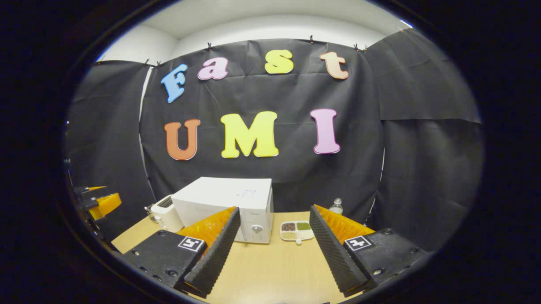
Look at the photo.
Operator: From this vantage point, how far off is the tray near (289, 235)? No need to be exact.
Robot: 536 millimeters
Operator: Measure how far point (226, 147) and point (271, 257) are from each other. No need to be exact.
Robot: 752 millimeters
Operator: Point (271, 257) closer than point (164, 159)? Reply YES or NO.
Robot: YES
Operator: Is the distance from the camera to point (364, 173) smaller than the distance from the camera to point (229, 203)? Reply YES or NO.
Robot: NO
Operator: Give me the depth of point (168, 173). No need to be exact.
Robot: 859 millimeters
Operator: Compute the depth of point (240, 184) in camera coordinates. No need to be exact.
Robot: 635 millimeters
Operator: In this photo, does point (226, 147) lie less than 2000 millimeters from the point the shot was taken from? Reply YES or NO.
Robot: YES
